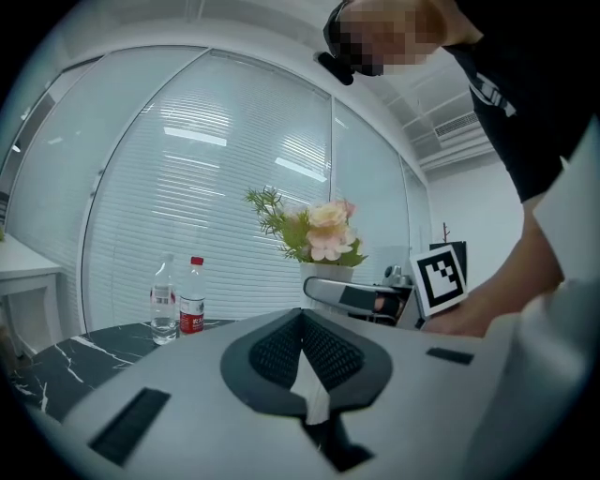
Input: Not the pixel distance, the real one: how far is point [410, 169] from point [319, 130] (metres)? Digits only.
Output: 1.61
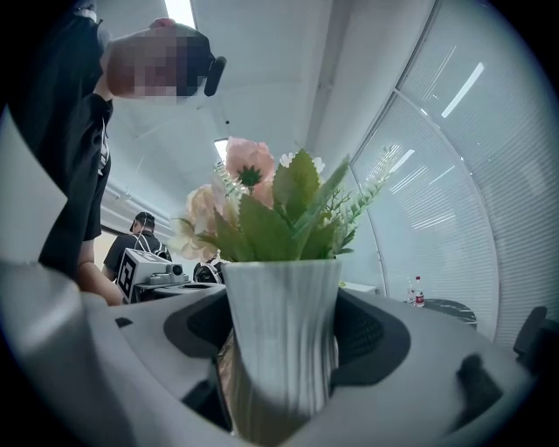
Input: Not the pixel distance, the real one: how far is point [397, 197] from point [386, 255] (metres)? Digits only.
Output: 0.62
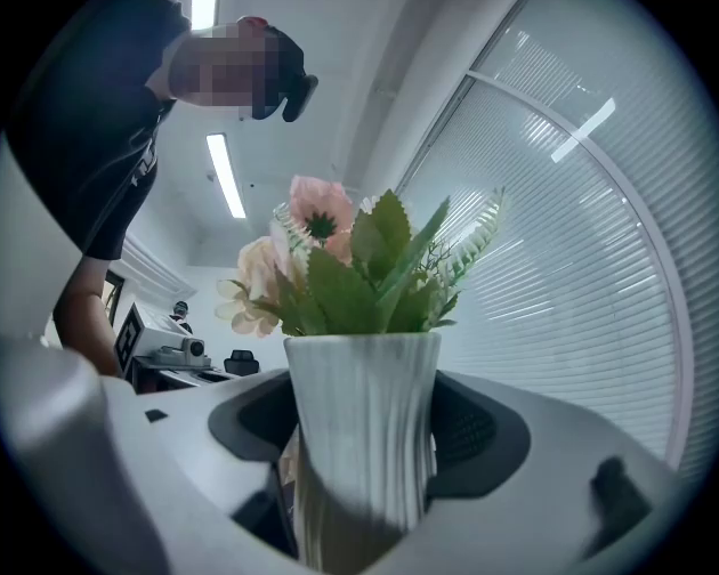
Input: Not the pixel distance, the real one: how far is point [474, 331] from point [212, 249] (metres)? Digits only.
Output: 4.29
